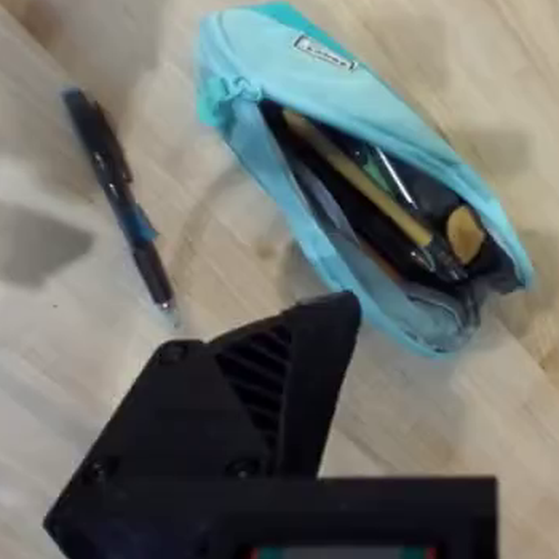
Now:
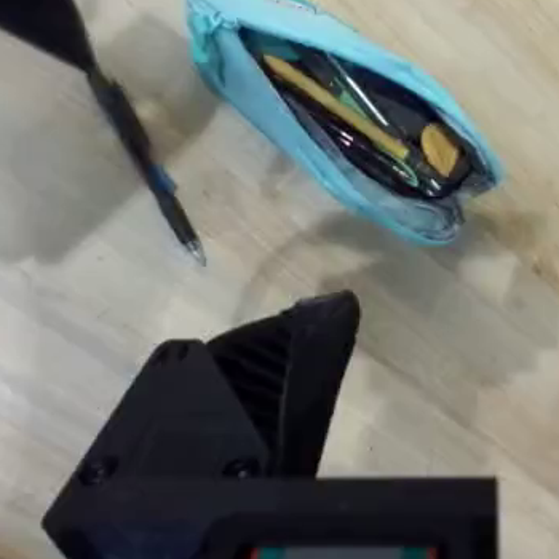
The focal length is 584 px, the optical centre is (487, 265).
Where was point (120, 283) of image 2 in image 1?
[76, 335]
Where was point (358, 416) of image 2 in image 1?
hidden
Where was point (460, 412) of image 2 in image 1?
hidden
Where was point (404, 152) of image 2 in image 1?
[427, 239]
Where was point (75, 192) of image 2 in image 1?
[35, 226]
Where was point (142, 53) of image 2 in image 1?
[137, 74]
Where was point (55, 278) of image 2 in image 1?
out of view
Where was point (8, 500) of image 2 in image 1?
out of view
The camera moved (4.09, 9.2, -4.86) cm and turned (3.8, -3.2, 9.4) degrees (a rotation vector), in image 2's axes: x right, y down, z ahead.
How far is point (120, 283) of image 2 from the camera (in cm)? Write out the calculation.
Match in image 1: (76, 335)
Lens distortion: small
Without the rotation = (76, 335) rotated by (-3.8, 3.2, -9.4) degrees = (137, 434)
Shift in y = 434 - 283 = 151 px
Pixels from centre = 434 - 265 = 169 px
Depth = (focal length * move down - pixels from centre * move ahead) / shift = (584 * 9.2 - 169 * (-4.86)) / 151 = (5372.8 - (-821.34)) / 151 = 6194.14 / 151 = 41.0 cm
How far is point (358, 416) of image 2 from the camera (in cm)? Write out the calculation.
Match in image 1: hidden, so can't triangulate
Depth by eye ≈ 45.9 cm
